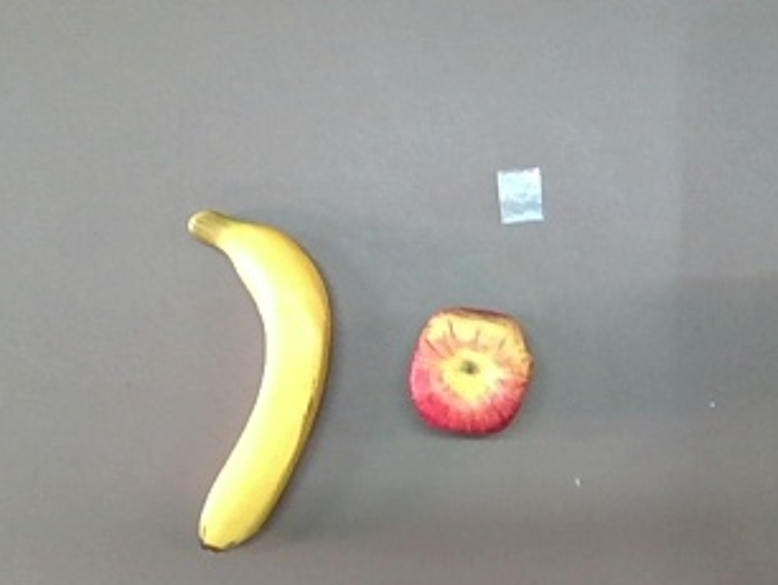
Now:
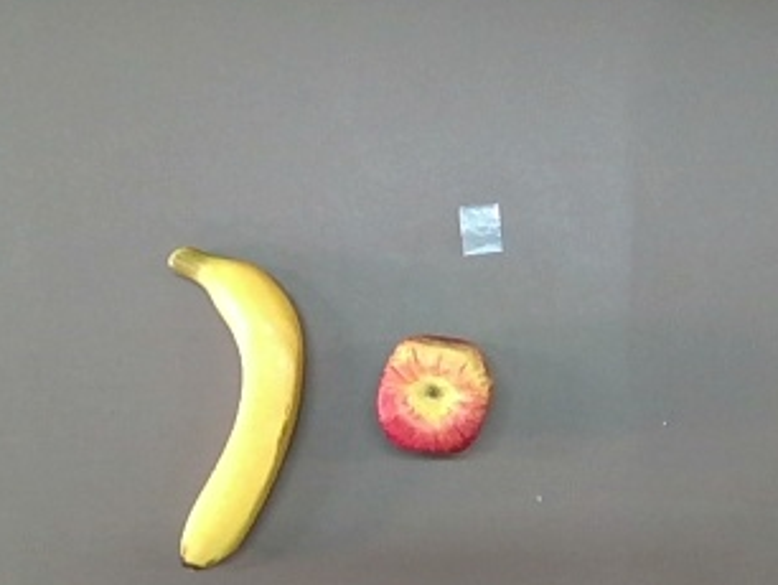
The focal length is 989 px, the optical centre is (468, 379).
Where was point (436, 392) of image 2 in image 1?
[472, 369]
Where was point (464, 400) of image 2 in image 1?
[503, 377]
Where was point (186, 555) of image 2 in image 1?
[205, 537]
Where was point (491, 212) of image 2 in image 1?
[532, 177]
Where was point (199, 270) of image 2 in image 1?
[220, 235]
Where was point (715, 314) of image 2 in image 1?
[769, 289]
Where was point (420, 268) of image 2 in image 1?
[456, 236]
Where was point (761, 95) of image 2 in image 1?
out of view
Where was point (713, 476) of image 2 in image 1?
[763, 462]
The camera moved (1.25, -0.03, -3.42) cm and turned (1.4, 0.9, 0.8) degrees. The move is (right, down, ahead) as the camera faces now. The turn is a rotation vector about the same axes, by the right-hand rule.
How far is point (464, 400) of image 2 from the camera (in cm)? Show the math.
Same point in image 1: (503, 377)
Lens distortion: small
Without the rotation = (503, 377) rotated by (-1.4, -0.9, -0.8) degrees = (488, 401)
Parallax in x = 488 - 464 = 24 px
Pixels from centre = 488 - 468 = 20 px
Depth = (focal length * move right - pixels from centre * move ahead) / parallax = (989 * 1.25 - 20 * (-3.42)) / 24 = (1236.25 - (-68.4)) / 24 = 1304.65 / 24 = 54.4 cm
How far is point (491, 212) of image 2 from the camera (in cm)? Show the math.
Same point in image 1: (532, 177)
Lens distortion: small
Without the rotation = (532, 177) rotated by (-1.4, -0.9, -0.8) degrees = (514, 201)
Parallax in x = 514 - 491 = 23 px
Pixels from centre = 514 - 468 = 46 px
Depth = (focal length * move right - pixels from centre * move ahead) / parallax = (989 * 1.25 - 46 * (-3.42)) / 23 = (1236.25 - (-157.32)) / 23 = 1393.57 / 23 = 60.6 cm
